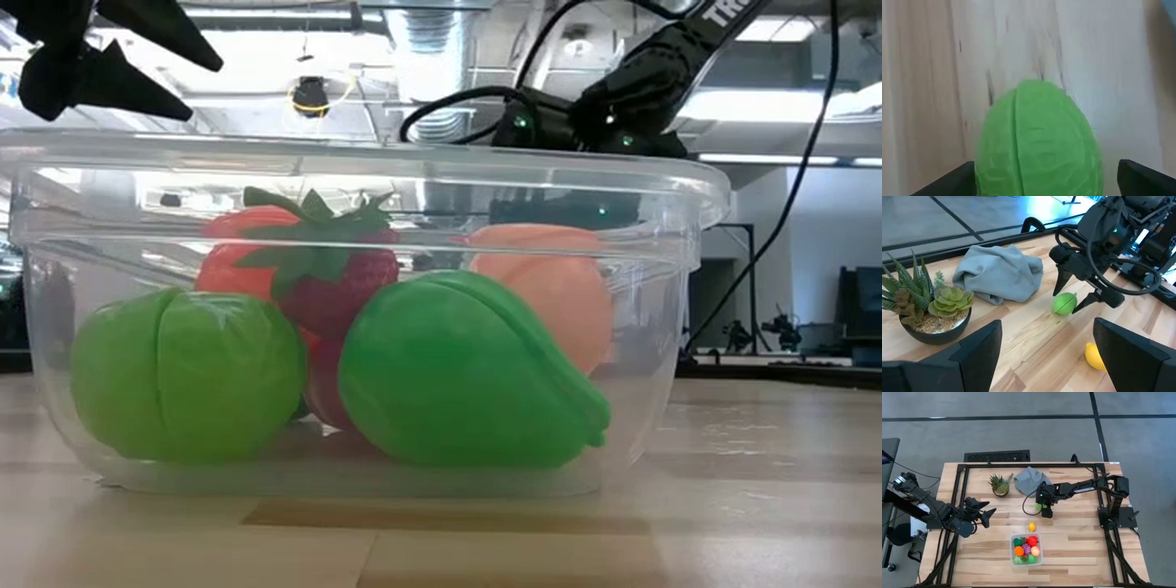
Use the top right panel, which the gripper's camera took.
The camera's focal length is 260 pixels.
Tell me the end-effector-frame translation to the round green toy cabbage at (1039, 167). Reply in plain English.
Shift 5 millimeters left, 13 millimeters up and 21 millimeters back.
